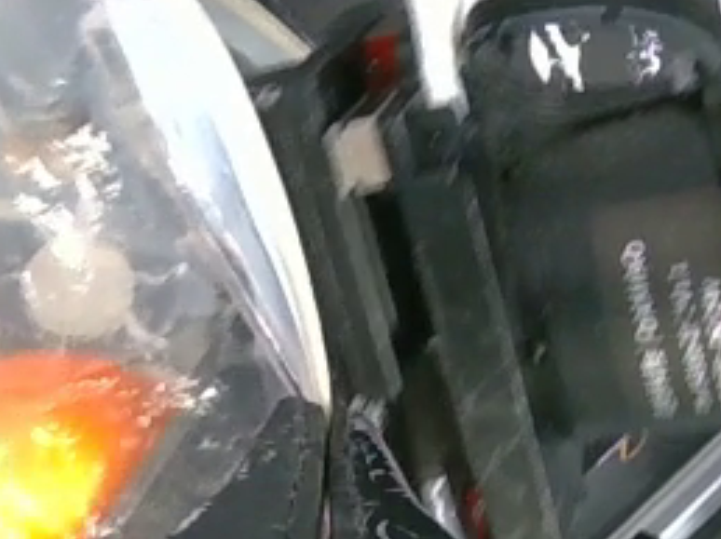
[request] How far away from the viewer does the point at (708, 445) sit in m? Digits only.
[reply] 0.448
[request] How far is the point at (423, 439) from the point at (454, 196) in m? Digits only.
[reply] 0.043
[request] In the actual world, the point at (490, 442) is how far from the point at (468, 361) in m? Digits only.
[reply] 0.014
